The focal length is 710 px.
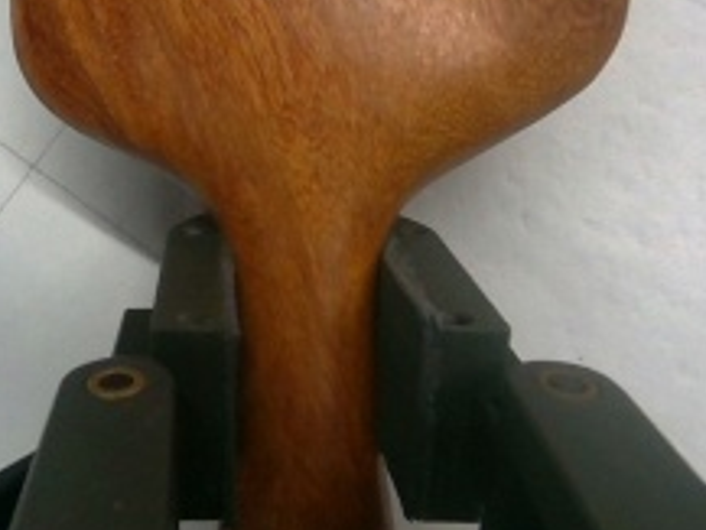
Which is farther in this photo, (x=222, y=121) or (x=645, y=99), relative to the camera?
(x=645, y=99)

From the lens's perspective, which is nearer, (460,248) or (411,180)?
(411,180)

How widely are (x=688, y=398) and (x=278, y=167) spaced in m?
0.087

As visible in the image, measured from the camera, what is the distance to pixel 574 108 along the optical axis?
0.439 feet

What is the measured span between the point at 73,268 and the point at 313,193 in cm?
6.4

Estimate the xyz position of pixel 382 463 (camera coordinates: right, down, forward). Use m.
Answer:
(0.003, 0.024, 0.089)

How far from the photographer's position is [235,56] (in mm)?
74

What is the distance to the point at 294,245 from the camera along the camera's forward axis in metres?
0.081

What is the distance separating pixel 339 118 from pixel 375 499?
0.045 metres

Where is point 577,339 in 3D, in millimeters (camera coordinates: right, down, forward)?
(37, 13, 129)

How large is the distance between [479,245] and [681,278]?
34mm

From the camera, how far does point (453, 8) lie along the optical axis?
0.079m

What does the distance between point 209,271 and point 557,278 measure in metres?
0.070

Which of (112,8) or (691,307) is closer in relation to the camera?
(112,8)

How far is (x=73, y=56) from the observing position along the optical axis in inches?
2.94

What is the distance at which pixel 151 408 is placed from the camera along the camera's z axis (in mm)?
64

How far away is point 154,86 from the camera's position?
76 mm

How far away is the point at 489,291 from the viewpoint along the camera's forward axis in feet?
0.422

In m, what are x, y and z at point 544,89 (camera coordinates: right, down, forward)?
(0.022, -0.020, 0.086)

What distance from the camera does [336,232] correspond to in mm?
82
